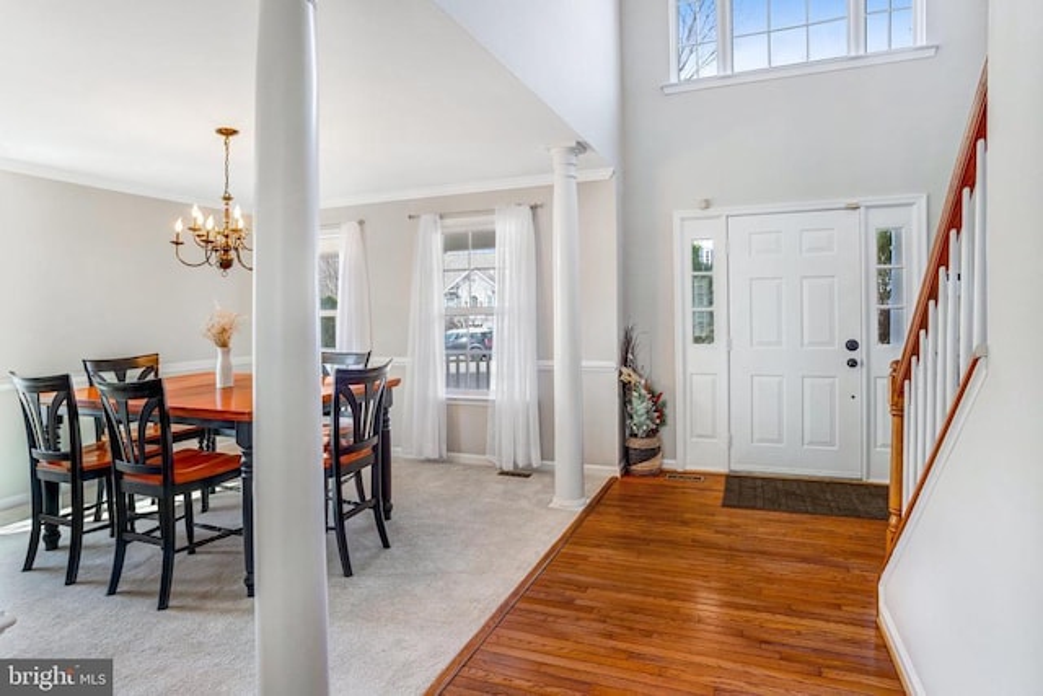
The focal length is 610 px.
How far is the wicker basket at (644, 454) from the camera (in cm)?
488.3
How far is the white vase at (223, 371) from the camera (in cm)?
384.0
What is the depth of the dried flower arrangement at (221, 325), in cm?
381.4
